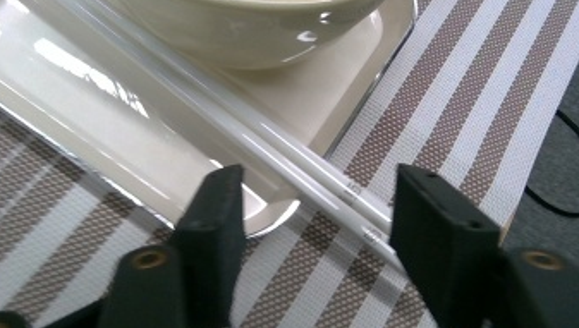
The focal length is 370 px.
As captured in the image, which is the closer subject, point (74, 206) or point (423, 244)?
point (423, 244)

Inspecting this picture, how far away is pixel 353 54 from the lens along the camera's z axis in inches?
6.72

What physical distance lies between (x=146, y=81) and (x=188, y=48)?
0.035 metres

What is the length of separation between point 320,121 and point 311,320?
0.079 m

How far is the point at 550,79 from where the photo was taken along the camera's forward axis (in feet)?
0.624

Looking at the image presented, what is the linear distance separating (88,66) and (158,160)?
4.9 centimetres

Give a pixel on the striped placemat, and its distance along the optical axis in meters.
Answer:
(457, 79), 0.180 meters

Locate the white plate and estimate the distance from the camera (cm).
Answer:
(33,71), 14.3 cm

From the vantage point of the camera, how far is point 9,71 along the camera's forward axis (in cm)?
14.2

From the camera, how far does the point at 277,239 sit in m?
0.142

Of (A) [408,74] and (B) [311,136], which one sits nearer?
(B) [311,136]

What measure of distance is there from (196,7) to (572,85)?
118.8 centimetres

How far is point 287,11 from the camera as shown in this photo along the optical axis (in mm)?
95

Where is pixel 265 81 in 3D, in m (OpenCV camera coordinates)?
(-0.010, -0.035, 0.159)

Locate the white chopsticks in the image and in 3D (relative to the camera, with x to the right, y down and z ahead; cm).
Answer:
[301, 160], at (0.4, -0.1, 12.8)

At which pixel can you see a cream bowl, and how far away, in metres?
(239,9), 0.093 metres

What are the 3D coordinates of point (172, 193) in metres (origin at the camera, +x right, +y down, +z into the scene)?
(-0.044, 0.011, 0.139)

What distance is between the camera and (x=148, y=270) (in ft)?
0.213

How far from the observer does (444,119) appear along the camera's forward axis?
0.171 meters

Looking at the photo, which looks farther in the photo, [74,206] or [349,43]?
[349,43]

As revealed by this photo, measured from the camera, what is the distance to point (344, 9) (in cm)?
10.2
